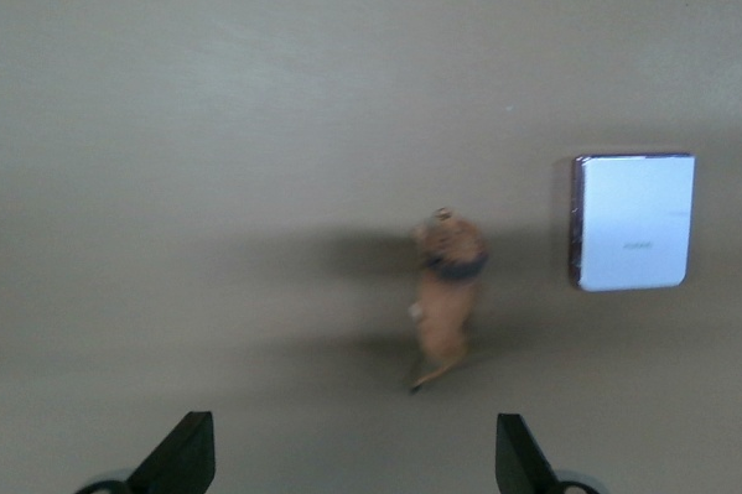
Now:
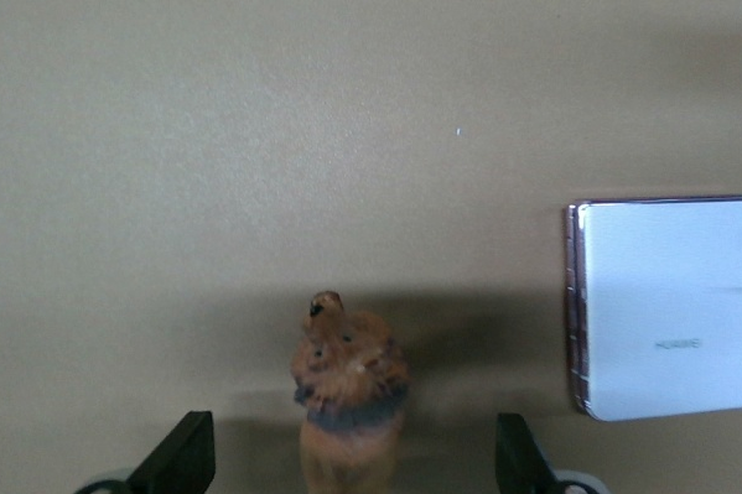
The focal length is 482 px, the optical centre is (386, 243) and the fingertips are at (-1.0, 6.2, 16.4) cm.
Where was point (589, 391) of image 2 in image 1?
[581, 274]
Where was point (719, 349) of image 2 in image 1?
[663, 249]
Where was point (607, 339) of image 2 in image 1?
[595, 243]
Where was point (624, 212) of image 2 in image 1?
[612, 163]
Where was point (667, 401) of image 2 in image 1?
[627, 281]
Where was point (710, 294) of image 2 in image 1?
[661, 215]
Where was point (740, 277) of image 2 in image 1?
[681, 205]
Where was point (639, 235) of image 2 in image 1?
[620, 178]
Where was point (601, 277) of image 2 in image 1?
[594, 205]
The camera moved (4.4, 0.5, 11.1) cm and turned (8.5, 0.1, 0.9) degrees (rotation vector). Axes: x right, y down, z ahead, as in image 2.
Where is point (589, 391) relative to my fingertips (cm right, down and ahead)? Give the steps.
Match in image 1: (581, 274)
Lens distortion: small
Without the rotation = (581, 274) rotated by (-8.5, -0.1, -0.9) degrees = (585, 344)
Shift in y = 344 − 391 = -47 px
Pixels from centre = 344 − 243 = 101 px
Depth = (focal length × move down − pixels from centre × move ahead) ÷ shift = (482 × 0.5 − 101 × 11.1) ÷ (-47) = (241 − 1121.1) ÷ (-47) = -880.1 ÷ (-47) = 18.7 cm
Right of the camera = (x − centre x) × depth ÷ focal length = (589 − 386) × 18.7 ÷ 482 = 7.9 cm
Down from the camera = (y − centre y) × depth ÷ focal length = (391 − 243) × 18.7 ÷ 482 = 5.7 cm
From the fingertips = (right, down, depth) − fingertips = (7.9, 5.7, 18.7) − (-1.0, 6.2, 16.4) = (8.9, -0.5, 2.3) cm
Would closing now pinch that exact spot? no
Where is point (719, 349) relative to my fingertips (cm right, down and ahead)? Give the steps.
Match in image 1: (663, 249)
Lens distortion: small
Without the rotation = (663, 249) rotated by (-8.5, -0.1, -0.9) degrees = (666, 317)
Shift in x = 666 − 719 = -53 px
Pixels from centre = 666 − 386 = 280 px
Depth = (focal length × move right − pixels from centre × move ahead) ÷ shift = (482 × 4.4 − 280 × 11.1) ÷ (-53) = (2120.8 − 3108) ÷ (-53) = -987.2 ÷ (-53) = 18.6 cm
Right of the camera ≈ 13.0 cm
Down from the camera ≈ 4.2 cm
From the fingertips = (right, down, depth) − fingertips = (13.0, 4.2, 18.6) − (-1.0, 6.2, 16.4) = (14.0, -2.0, 2.2) cm
Would closing now pinch that exact spot? no
